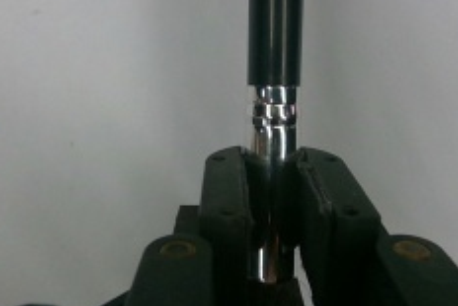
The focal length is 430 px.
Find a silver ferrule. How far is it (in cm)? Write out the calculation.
Pixel: (273, 117)
Endpoints: (269, 283), (274, 87)
Size in the image = sqrt((274 - 269)^2 + (283 - 87)^2) = 196 px
Actual size ≈ 4.0 cm
Distance = focal length * actual size / size in the image = 430 * 4.0 / 196 = 8.8 cm
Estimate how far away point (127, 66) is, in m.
0.138
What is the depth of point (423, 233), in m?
0.162
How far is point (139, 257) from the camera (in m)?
0.151
